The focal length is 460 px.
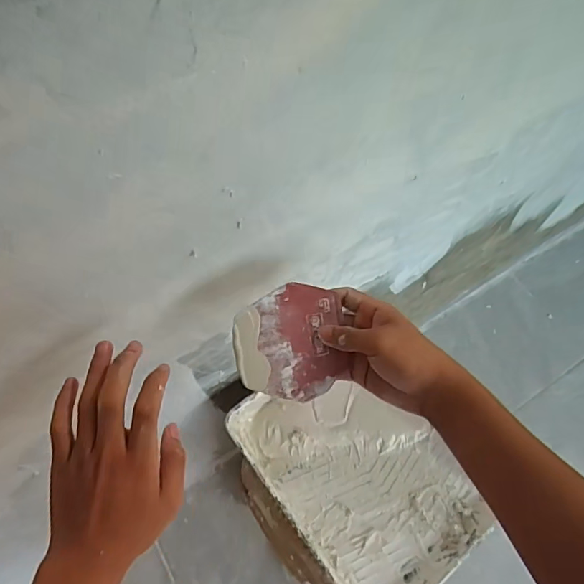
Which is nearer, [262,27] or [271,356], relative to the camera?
[262,27]

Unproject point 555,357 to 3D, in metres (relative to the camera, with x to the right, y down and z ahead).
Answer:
(0.691, 0.172, 1.217)

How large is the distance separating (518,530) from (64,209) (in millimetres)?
356

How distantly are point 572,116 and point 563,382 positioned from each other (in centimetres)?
80.7

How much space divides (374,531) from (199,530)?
57.3cm

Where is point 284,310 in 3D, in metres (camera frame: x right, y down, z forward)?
(-0.006, 0.016, 0.399)

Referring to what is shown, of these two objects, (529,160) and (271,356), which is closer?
(271,356)

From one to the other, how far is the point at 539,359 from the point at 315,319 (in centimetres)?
104.5

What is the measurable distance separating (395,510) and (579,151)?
25.91 inches

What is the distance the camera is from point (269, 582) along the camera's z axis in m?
1.03

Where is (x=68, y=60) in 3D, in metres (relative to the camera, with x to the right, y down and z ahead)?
(-0.099, -0.103, 0.206)

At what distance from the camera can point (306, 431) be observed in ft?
2.37

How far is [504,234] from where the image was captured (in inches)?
36.98

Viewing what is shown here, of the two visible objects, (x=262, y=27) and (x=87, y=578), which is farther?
(x=87, y=578)

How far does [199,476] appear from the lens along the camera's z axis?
3.651ft

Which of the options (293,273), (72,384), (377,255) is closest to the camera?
(72,384)

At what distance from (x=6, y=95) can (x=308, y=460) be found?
62.9 cm

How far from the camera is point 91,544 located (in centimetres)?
31.4

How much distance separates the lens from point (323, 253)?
53.8cm

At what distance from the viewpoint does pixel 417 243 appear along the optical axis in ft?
2.27

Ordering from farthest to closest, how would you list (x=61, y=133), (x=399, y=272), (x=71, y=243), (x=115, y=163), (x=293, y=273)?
(x=399, y=272) > (x=293, y=273) > (x=71, y=243) > (x=115, y=163) > (x=61, y=133)

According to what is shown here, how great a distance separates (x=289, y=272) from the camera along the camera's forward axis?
52.5cm

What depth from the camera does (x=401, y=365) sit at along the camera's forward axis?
1.174 feet
